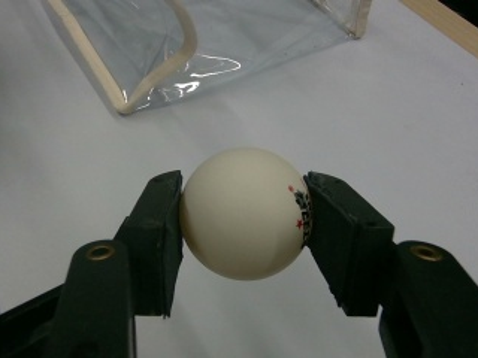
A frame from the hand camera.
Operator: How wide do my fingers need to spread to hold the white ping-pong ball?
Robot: Around 1.2 in, I'd say.
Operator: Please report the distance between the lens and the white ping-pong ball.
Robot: I'd say 2.8 in.
